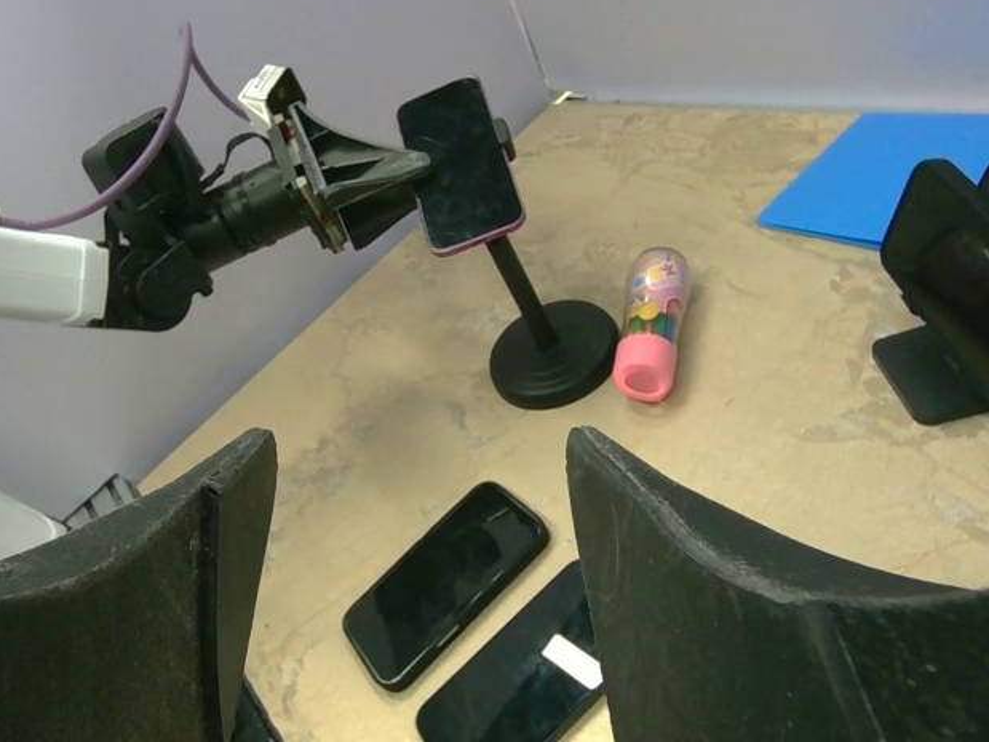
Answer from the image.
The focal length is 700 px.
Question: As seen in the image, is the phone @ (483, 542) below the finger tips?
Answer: Yes.

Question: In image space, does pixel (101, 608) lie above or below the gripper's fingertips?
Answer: Below.

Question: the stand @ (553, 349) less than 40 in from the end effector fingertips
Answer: yes

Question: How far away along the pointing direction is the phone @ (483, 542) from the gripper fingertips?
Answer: Approximately 12.4 cm.

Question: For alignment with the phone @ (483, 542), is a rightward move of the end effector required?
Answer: yes

